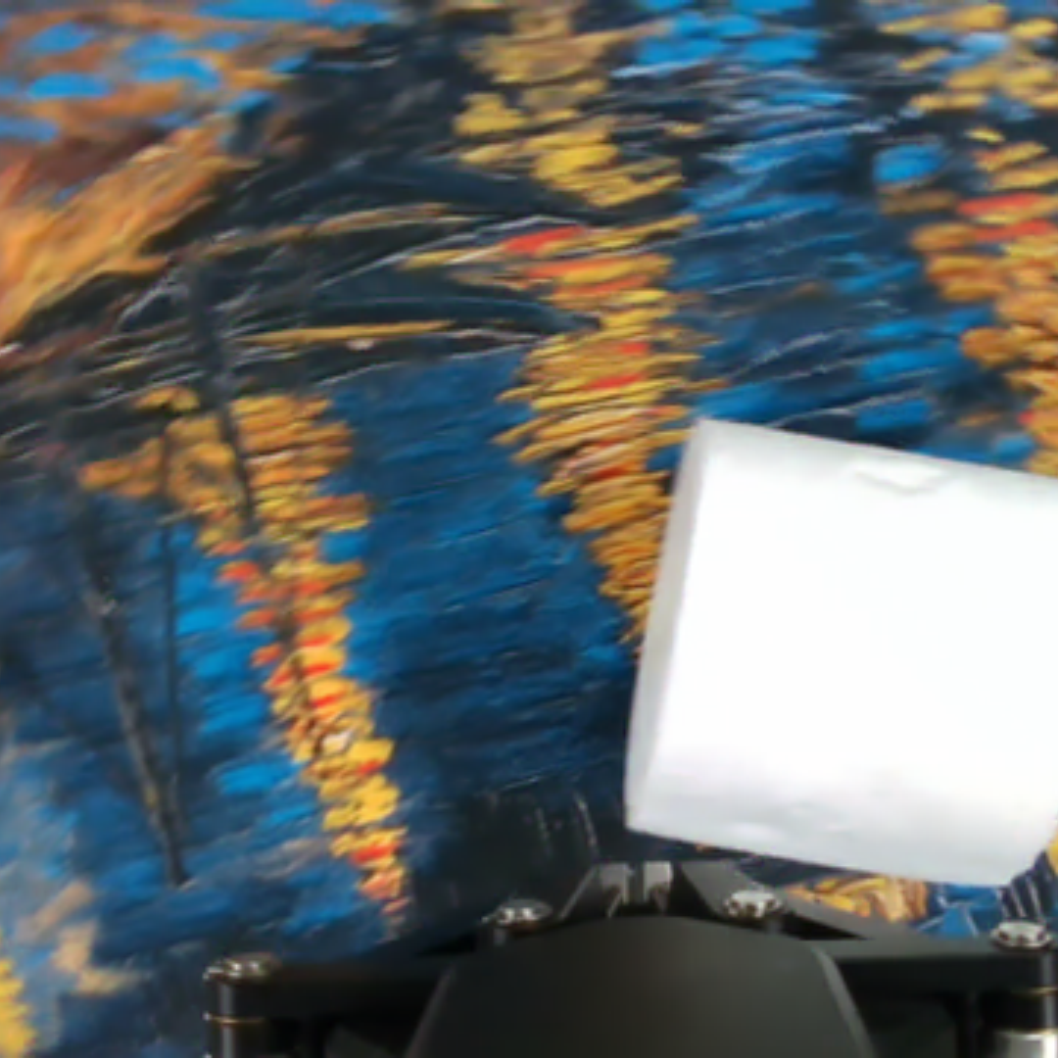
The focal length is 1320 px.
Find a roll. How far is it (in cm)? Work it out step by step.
Position in the image: (880, 636)
Edge pixels: (839, 865), (910, 457)
Size in the image = sqrt((910 - 839)^2 + (865 - 457)^2) = 414 px
True size ≈ 11.2 cm
Distance = focal length * true size / size in the image = 1320 * 11.2 / 414 = 35.7 cm
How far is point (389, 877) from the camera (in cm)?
43.6
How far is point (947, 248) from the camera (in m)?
0.422
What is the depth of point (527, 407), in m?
0.423
